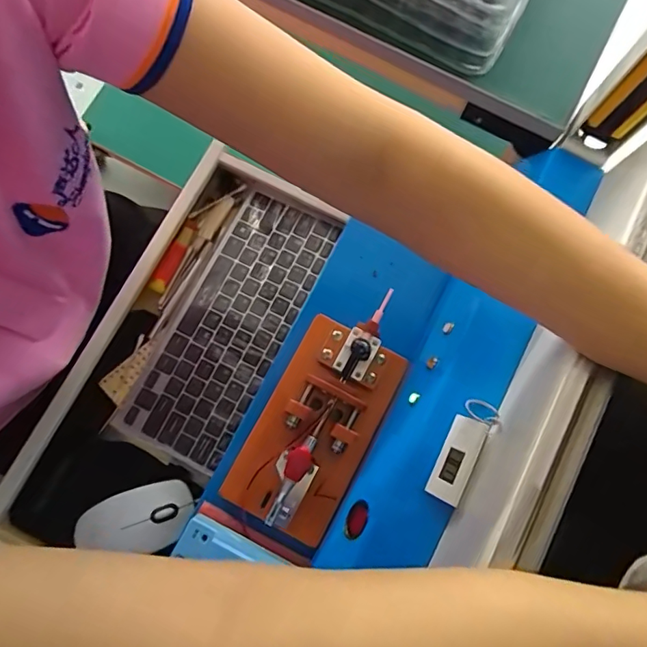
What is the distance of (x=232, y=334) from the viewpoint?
1.563 ft

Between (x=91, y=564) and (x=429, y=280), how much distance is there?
1.037 ft

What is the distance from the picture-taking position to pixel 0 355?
30.0 cm

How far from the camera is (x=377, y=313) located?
1.238 ft

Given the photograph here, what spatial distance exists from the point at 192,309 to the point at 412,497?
28.4 cm

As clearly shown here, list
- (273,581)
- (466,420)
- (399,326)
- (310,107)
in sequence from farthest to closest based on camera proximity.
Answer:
1. (399,326)
2. (466,420)
3. (310,107)
4. (273,581)

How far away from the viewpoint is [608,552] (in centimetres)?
29.3

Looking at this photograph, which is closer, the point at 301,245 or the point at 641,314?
the point at 641,314

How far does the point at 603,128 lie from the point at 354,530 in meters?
0.341

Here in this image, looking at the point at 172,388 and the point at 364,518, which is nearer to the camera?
the point at 364,518

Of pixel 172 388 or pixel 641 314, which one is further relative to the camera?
pixel 172 388

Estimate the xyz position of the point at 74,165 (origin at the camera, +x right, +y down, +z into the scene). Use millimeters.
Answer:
(-135, -86, 259)

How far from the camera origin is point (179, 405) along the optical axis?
0.464 meters

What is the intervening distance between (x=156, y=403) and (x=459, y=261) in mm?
332

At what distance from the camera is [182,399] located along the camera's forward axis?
0.465 metres

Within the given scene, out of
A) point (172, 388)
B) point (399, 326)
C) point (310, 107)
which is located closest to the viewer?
point (310, 107)

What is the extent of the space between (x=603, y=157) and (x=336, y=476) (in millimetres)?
324

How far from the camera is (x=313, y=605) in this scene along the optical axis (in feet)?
0.670

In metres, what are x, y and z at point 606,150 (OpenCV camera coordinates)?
(0.216, -0.132, 0.363)

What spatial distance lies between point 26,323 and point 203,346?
18.4 centimetres

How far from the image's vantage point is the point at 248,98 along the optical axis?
0.763 feet

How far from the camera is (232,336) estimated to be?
47.6 cm

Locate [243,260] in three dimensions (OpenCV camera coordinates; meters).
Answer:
(-0.083, -0.065, 0.495)
